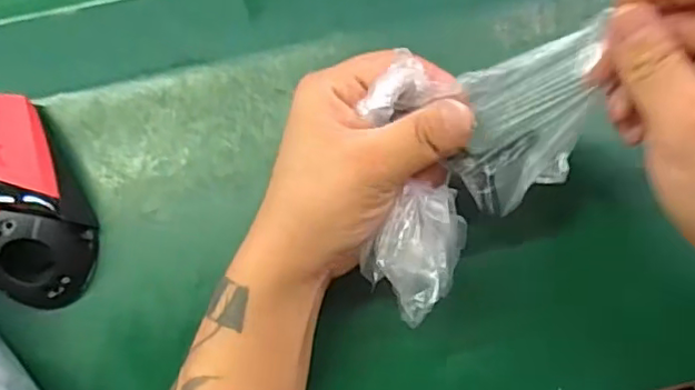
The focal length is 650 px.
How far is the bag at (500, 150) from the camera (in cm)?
31.1
